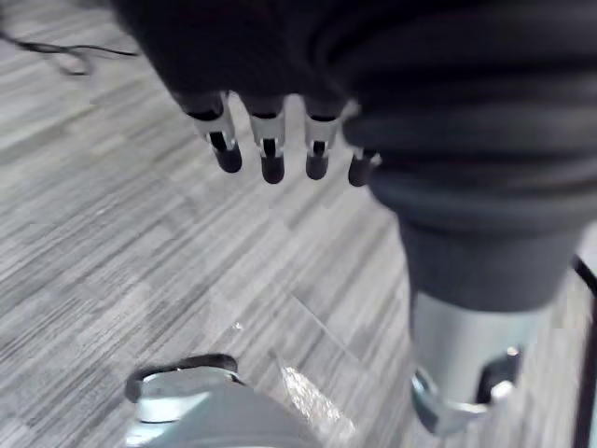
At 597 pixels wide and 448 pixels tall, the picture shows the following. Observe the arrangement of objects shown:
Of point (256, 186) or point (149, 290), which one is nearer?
point (149, 290)

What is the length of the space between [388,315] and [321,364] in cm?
24.8

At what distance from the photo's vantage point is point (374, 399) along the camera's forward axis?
2.240 ft

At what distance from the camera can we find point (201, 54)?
0.345 ft

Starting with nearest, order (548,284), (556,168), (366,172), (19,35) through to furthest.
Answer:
(556,168)
(548,284)
(366,172)
(19,35)

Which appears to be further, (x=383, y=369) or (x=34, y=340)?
(x=383, y=369)

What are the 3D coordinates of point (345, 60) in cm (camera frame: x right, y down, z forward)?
(0.9, -3.7, 6.0)

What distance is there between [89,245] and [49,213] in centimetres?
9.3

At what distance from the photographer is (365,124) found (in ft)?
0.221

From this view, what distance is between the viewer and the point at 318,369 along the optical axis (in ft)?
2.137

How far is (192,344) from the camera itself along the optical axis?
562mm

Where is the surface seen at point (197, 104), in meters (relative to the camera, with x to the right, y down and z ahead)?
(-0.055, -0.065, 0.141)

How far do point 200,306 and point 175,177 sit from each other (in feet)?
1.014

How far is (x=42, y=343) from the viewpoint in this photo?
46.9 cm

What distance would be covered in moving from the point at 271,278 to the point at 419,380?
0.565 m

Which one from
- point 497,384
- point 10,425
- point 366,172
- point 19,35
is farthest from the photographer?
point 19,35

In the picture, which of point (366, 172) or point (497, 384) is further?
point (366, 172)

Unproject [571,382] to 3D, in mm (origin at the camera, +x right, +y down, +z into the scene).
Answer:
(980, 546, 1022)

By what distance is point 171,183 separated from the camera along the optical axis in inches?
25.98

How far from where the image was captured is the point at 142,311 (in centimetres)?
54.6

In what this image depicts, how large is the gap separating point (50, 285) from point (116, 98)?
0.455 m

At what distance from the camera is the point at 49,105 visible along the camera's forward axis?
0.609 m

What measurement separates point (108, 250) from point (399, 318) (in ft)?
2.398
